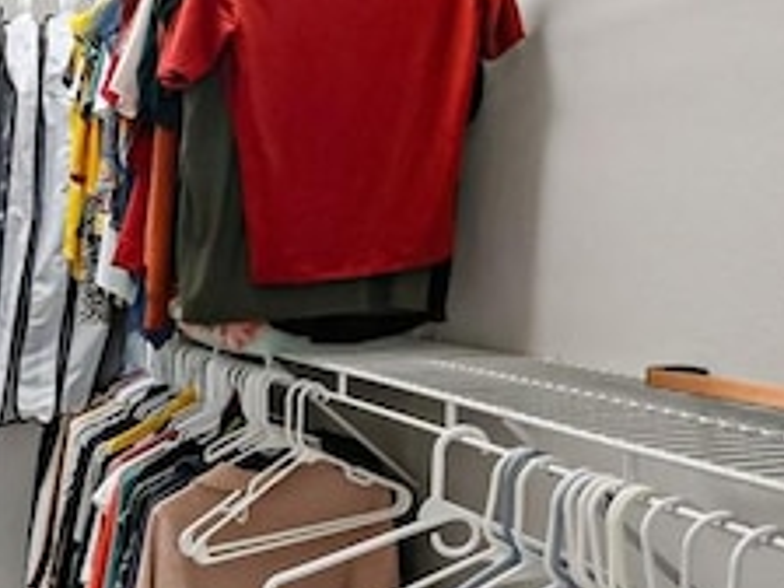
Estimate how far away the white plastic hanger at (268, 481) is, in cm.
159.6
